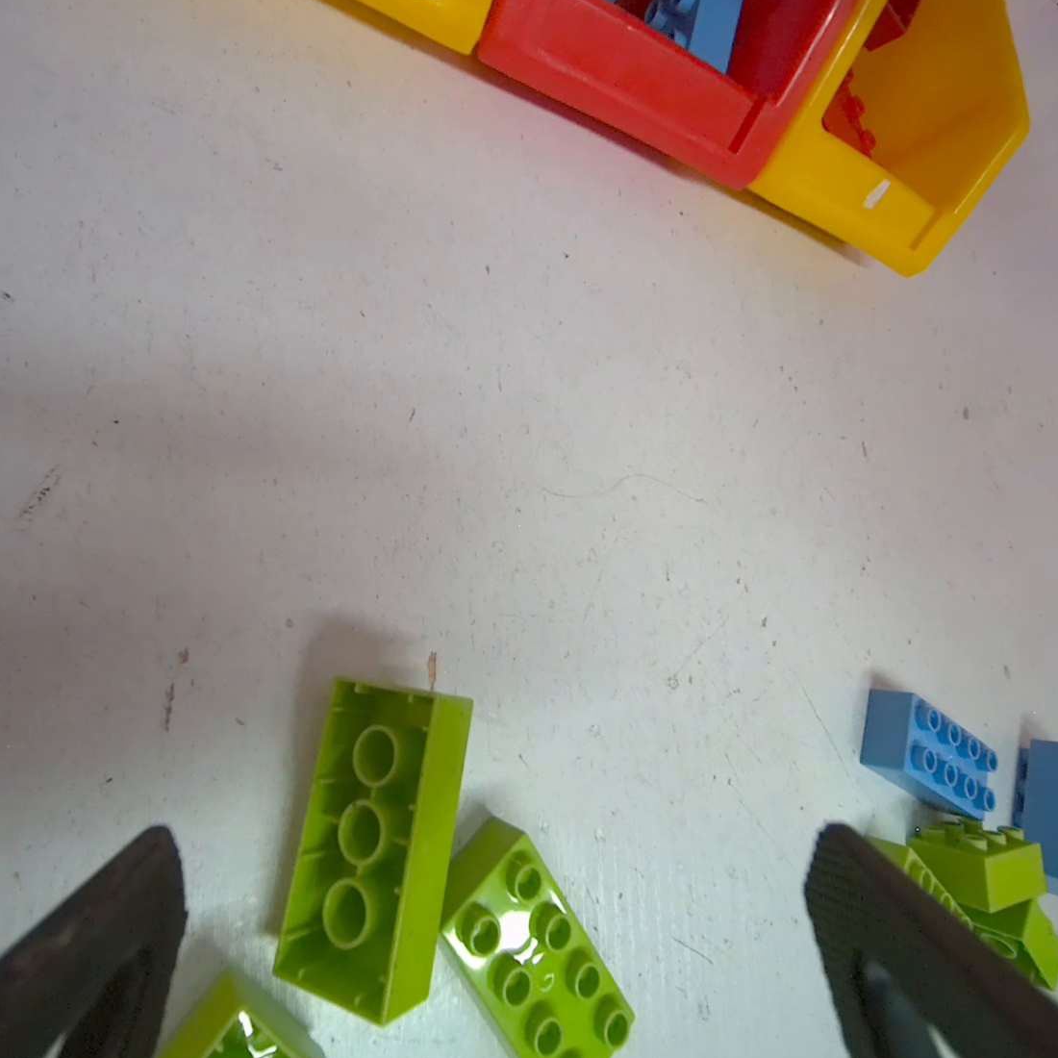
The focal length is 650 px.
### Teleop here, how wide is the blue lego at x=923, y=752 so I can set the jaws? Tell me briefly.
My estimate is 3.5 centimetres.

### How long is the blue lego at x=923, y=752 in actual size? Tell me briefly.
About 6.8 centimetres.

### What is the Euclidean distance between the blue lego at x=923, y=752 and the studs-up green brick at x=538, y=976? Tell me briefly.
Roughly 19.0 centimetres.

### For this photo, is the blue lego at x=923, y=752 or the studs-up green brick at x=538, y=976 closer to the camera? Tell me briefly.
The studs-up green brick is closest.

